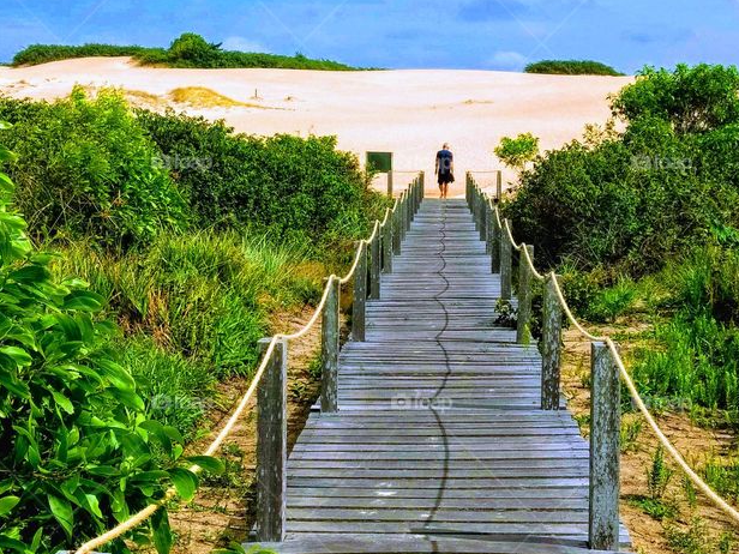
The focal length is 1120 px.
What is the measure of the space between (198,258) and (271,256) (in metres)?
2.32

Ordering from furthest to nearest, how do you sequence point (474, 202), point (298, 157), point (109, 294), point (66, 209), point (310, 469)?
point (474, 202) > point (298, 157) > point (66, 209) > point (109, 294) > point (310, 469)

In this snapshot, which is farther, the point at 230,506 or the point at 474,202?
the point at 474,202

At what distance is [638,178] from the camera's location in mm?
17059

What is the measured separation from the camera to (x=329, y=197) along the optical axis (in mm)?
19783

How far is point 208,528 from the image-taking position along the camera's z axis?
7.60m

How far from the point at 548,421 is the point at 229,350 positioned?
3758 mm

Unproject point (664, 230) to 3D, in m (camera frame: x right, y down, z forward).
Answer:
(4.27, -0.67, 16.16)

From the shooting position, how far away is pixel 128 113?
1505 centimetres

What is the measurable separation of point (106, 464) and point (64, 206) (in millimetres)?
9576

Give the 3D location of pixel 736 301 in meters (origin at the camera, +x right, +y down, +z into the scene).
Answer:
(3.94, 0.26, 11.98)

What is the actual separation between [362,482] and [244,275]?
6321 mm

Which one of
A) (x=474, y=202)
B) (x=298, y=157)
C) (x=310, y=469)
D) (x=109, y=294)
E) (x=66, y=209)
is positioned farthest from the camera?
(x=474, y=202)

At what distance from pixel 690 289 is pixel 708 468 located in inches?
207

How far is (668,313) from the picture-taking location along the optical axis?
1321 centimetres

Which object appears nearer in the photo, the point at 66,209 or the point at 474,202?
the point at 66,209

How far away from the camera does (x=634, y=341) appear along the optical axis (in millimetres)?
12081

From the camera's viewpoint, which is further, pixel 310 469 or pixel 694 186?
pixel 694 186

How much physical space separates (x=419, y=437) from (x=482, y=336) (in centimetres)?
425

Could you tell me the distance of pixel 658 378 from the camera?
1029 centimetres

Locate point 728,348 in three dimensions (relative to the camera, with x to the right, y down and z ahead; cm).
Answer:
(346, 69, 1076)

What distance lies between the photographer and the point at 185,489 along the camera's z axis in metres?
3.85

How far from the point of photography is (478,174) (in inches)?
1493
